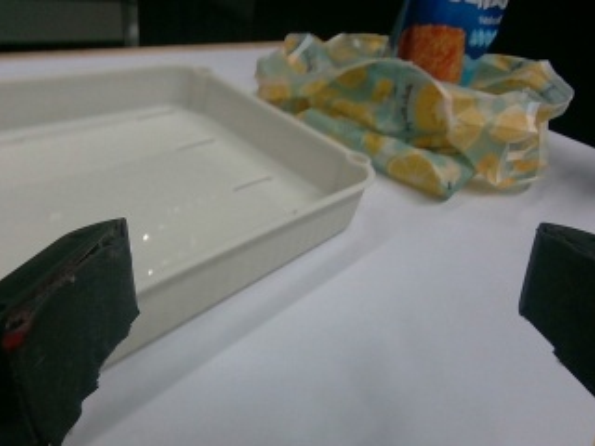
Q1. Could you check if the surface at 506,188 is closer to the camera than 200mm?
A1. No

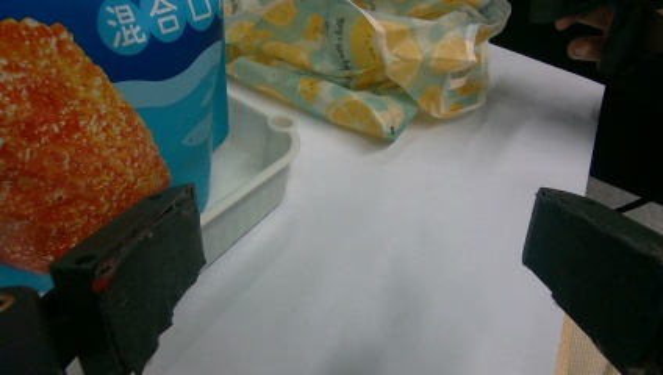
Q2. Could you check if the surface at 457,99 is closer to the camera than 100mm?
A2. No

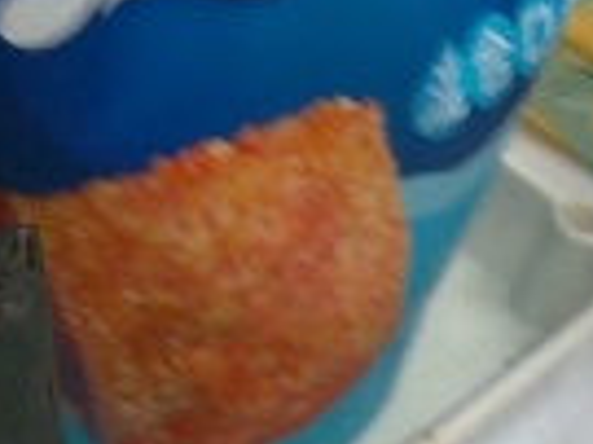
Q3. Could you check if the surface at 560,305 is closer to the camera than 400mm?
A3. Yes

